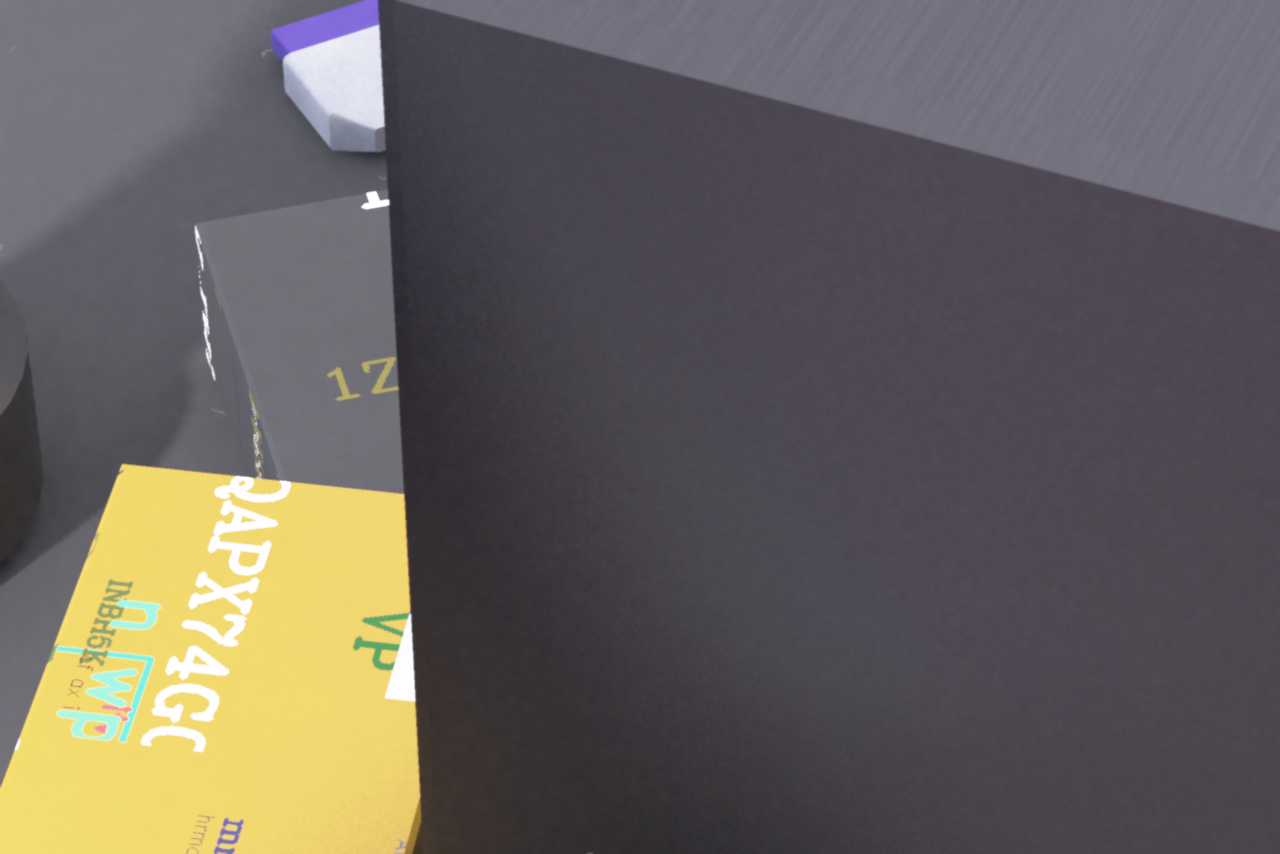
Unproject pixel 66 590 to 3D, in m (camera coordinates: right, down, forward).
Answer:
(-0.090, 0.026, 0.718)

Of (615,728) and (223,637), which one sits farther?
(223,637)

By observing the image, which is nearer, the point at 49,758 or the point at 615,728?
the point at 615,728

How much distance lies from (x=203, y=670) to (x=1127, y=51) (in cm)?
19.0

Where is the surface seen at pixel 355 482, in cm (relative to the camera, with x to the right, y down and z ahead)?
(-4.3, 0.8, 69.3)

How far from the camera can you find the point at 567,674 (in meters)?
0.51

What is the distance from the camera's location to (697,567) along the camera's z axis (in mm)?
492

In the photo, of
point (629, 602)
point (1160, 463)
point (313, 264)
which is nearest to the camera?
point (1160, 463)

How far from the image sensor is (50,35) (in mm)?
829

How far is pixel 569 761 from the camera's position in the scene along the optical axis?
20.50 inches

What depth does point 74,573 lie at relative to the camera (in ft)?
2.37

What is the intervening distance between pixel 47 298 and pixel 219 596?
0.584ft

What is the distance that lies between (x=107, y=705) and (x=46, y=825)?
0.02 meters

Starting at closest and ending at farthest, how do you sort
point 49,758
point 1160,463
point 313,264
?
point 1160,463 → point 49,758 → point 313,264

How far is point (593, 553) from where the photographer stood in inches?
19.59

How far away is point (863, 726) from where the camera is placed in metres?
0.50

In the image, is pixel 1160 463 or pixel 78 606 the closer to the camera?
pixel 1160 463

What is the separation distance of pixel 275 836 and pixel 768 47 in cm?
16.0

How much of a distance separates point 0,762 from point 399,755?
12.5 cm

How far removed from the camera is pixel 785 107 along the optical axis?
446 mm

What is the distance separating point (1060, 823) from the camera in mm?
493

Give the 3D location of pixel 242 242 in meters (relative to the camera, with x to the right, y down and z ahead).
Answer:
(-0.064, -0.030, 0.737)

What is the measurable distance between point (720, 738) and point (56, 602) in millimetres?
232
